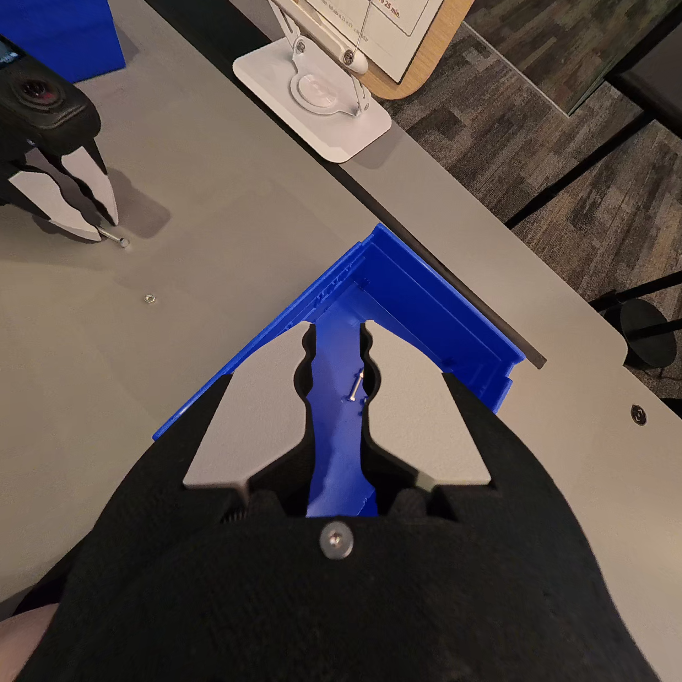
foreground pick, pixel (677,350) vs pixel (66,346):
Pixel (66,346)
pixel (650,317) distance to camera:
1505 mm
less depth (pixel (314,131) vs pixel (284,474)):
Pixel (284,474)
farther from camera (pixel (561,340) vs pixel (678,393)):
Pixel (678,393)
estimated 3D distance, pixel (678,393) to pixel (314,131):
2186 mm
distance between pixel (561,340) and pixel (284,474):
539 mm
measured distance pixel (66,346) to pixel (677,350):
2509 mm
